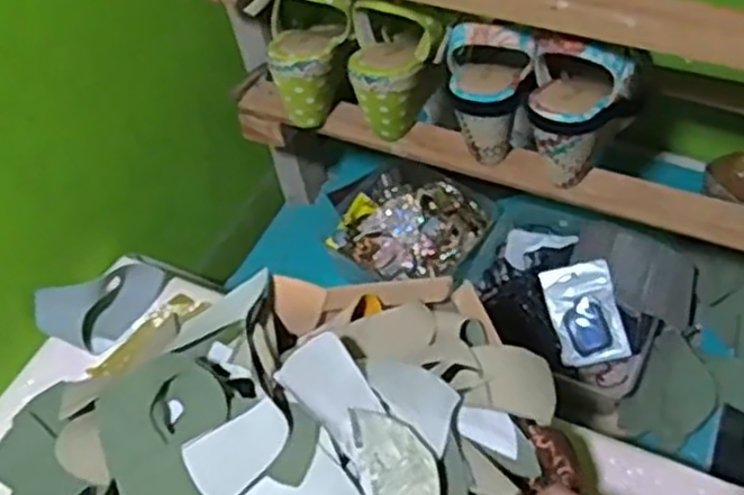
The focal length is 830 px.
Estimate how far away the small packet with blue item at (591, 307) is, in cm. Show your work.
Edge pixels: (571, 264), (598, 363)
Real size ≈ 10.4 cm
Size in the image = √((598 − 571)² + (363 − 264)²) = 103 px
Depth = focal length × real size / size in the image = 830 × 10.4 / 103 = 83.8 cm
